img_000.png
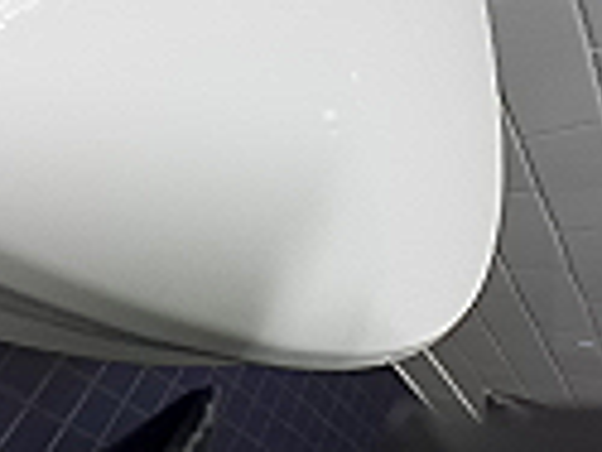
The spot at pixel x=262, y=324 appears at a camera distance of 12.4 centimeters.
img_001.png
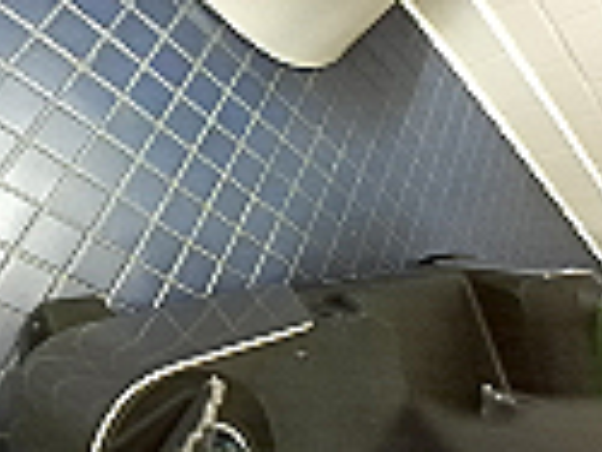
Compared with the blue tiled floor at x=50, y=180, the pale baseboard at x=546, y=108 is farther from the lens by 52.1 centimeters.
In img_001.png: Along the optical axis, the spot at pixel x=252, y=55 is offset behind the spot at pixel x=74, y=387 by 36.8 centimeters.
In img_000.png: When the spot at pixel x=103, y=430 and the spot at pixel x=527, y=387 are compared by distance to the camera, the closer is the spot at pixel x=103, y=430.
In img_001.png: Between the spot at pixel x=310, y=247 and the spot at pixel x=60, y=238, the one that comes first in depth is the spot at pixel x=60, y=238.
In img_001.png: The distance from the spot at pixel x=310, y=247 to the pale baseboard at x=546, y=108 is 67.1 centimeters.
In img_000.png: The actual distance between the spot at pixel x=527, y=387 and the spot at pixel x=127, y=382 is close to 76.0 centimeters.
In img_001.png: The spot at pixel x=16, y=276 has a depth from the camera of 41.0 centimeters.
